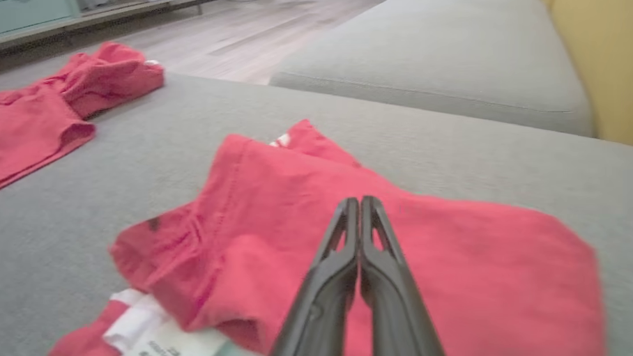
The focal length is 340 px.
more distant of pixel (587, 35) / pixel (97, 278): pixel (587, 35)
range pixel (502, 148) to pixel (217, 178) (meters): 0.237
pixel (206, 354) or pixel (323, 191) farther away: pixel (323, 191)
deeper of pixel (502, 148) and pixel (217, 178): pixel (502, 148)
